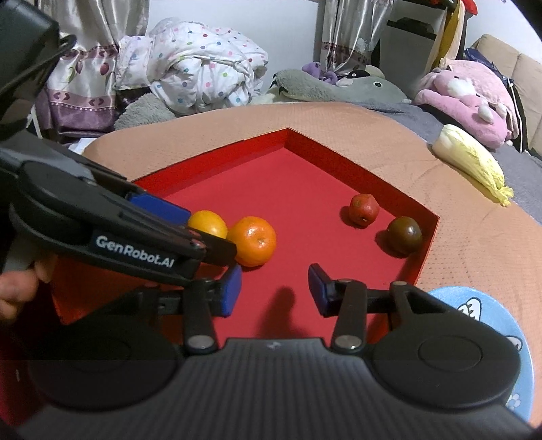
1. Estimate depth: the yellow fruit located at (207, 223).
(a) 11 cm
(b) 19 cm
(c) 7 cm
b
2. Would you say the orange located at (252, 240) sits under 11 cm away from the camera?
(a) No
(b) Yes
a
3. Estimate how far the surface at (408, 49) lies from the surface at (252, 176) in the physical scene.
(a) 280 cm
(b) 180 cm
b
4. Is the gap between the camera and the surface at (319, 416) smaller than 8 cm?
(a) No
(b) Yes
b
